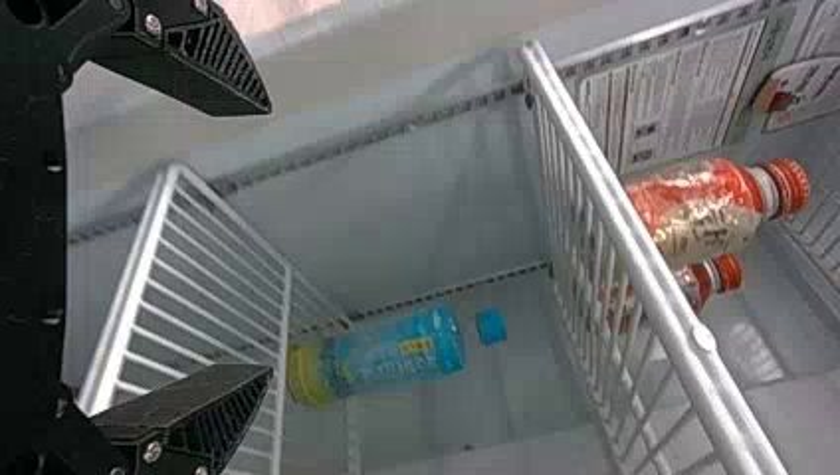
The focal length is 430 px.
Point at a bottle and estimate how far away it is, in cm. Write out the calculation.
Pixel: (704, 202)
Edge pixels: (710, 159), (734, 249)
Size in the image = √((734 − 710)² + (249 − 159)²) = 93 px
Physical size ≈ 5.8 cm
Distance = focal length × physical size / size in the image = 430 × 5.8 / 93 = 26.8 cm
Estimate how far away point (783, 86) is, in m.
0.369
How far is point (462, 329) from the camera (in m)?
0.554
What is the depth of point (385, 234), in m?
0.459
